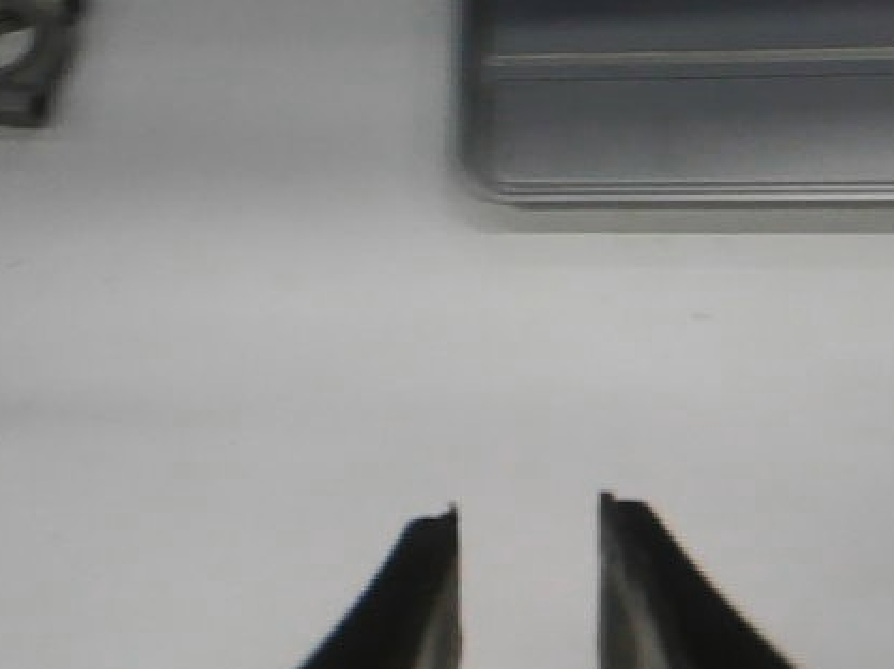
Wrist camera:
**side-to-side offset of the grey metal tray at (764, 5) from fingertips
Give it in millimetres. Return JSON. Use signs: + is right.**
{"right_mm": 76}

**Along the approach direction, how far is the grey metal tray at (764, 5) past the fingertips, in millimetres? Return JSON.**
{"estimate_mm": 248}

